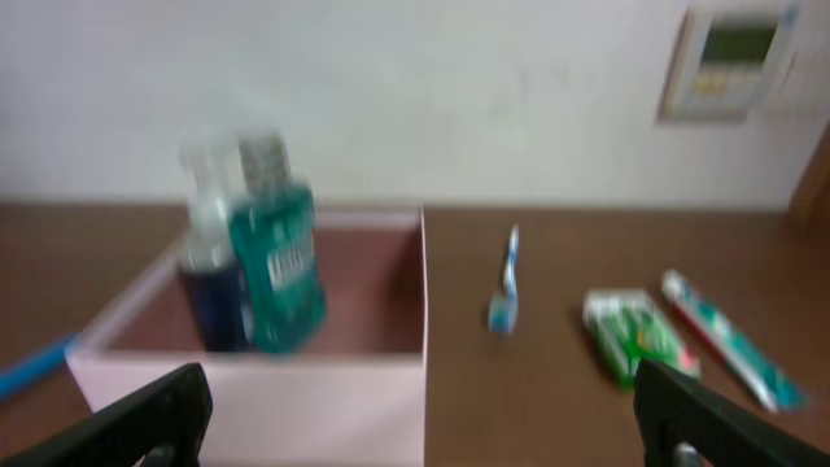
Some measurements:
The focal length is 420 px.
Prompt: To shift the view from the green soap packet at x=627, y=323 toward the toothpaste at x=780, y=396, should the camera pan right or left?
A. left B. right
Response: B.

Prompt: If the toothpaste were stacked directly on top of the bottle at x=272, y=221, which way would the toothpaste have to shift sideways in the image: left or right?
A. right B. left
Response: B.

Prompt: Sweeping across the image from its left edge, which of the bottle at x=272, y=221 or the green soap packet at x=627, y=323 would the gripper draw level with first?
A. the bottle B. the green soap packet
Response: A.

